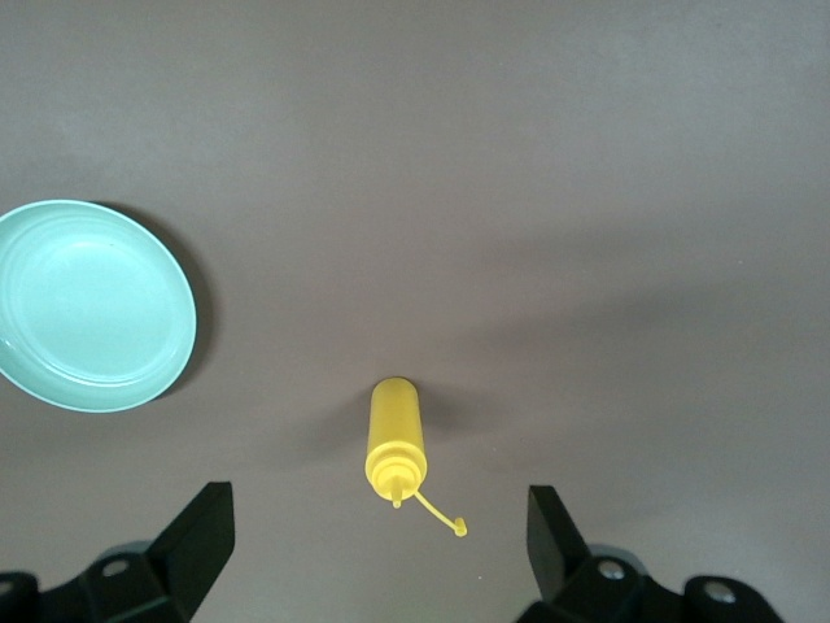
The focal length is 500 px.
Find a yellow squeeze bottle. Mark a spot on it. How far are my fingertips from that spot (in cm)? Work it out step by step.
Where the fingertips would meet: pixel (385, 496), depth ≈ 16.4 cm
Yellow squeeze bottle: pixel (396, 457), depth ≈ 38.1 cm
Forward = object depth − fingertip depth = 38.1 − 16.4 = 21.7 cm
Right of the fingertips ≈ -0.6 cm
Down from the fingertips ≈ 4.9 cm
Distance = √(forward² + right² + down²) = √(21.7² + (-0.6)² + 4.9²) = 22.3 cm
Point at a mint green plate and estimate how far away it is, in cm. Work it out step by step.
Pixel: (96, 299)
Opposite edges: (97, 205), (97, 412)
Apparent size = 412 − 205 = 207 px
True size ≈ 19.5 cm
Distance = focal length × true size / apparent size = 500 × 19.5 / 207 = 47.1 cm
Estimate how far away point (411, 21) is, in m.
0.422
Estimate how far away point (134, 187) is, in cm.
44.6
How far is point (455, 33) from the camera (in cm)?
42.6
